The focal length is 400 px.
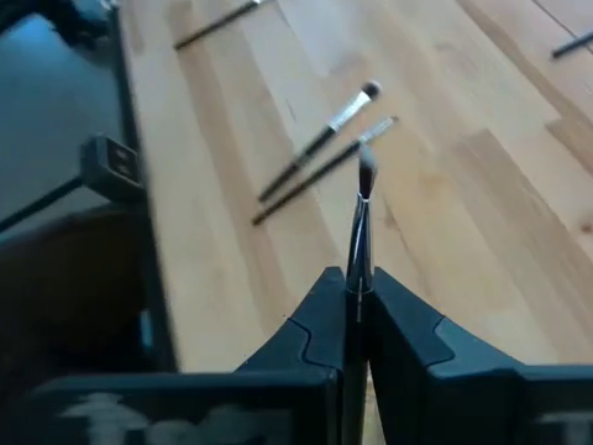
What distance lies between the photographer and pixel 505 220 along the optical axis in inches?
9.78

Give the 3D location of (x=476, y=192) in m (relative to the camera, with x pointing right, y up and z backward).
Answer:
(0.121, 0.020, -0.263)

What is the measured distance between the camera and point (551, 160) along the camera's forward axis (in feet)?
0.823

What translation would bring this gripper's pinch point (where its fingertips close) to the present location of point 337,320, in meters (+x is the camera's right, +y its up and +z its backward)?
(-0.010, 0.000, 0.034)

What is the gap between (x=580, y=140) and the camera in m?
0.248

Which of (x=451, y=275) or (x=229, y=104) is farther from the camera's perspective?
(x=229, y=104)

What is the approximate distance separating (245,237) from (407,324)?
0.257 meters

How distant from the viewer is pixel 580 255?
22.5 centimetres

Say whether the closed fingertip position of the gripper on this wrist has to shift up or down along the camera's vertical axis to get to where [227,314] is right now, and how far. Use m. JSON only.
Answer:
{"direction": "down", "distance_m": 0.050}

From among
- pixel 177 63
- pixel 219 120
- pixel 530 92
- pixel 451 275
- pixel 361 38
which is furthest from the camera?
pixel 177 63

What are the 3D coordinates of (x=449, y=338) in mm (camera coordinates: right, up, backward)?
(26, -19, -66)

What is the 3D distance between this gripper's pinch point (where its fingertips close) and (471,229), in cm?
17.6

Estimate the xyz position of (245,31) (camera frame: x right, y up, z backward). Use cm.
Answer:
(-5.3, 19.9, -42.2)

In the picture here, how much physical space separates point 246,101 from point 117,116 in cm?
16.2

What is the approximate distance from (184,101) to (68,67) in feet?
0.767

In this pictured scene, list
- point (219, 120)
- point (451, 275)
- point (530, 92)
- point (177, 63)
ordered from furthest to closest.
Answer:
1. point (177, 63)
2. point (219, 120)
3. point (530, 92)
4. point (451, 275)

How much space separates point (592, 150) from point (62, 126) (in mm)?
2179

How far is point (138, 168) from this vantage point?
37.9 centimetres

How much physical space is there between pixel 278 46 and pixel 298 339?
37.8 centimetres

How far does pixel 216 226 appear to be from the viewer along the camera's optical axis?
33.8cm

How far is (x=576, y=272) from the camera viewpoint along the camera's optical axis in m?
0.222

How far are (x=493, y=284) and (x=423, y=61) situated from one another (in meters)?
0.189

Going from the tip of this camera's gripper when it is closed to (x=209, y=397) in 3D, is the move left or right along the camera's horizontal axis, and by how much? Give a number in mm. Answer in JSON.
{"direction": "left", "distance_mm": 25}

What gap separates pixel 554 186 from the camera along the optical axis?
0.802ft

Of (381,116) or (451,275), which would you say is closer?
(451,275)

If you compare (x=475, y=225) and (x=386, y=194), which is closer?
(x=475, y=225)

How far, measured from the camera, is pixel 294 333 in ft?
0.230
